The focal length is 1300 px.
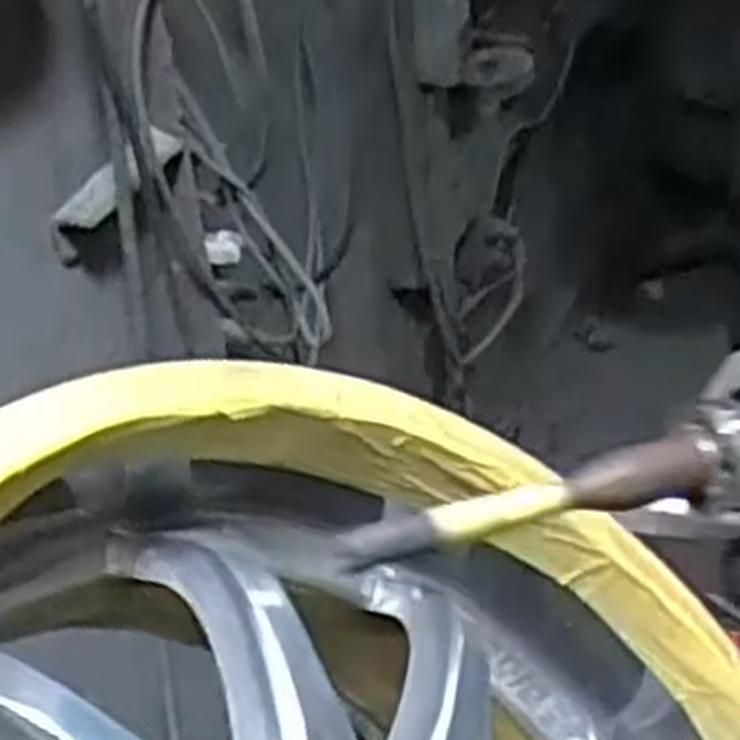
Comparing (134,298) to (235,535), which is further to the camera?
(134,298)

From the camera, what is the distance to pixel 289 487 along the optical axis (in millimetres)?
551

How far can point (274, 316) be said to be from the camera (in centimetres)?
98.5

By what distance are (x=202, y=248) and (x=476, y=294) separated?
2.416 ft

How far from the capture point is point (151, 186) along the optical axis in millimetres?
810

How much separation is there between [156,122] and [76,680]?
1.244 ft

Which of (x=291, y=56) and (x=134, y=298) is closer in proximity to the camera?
(x=134, y=298)

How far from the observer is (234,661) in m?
0.47

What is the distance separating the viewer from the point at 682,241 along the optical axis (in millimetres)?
2079

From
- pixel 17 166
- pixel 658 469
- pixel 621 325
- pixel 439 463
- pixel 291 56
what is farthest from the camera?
pixel 621 325

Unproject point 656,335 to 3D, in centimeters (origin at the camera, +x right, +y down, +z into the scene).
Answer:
(46.7, -5.6, 211.8)

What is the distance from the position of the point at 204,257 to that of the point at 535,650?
422 mm

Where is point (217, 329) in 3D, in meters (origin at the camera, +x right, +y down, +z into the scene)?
(-0.113, -0.030, 0.959)

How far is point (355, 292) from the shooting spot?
4.670 feet

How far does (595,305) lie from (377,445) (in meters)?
1.57

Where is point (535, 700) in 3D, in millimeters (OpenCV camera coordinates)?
(78, 156, 609)

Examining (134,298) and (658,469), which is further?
(134,298)

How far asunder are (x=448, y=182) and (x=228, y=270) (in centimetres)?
54.4

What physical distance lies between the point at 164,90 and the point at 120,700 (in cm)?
41.2

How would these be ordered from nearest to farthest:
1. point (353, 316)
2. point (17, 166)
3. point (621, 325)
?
point (17, 166)
point (353, 316)
point (621, 325)

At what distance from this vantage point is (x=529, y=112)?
5.679 feet

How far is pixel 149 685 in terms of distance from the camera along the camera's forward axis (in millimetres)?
890

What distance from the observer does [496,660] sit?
605mm
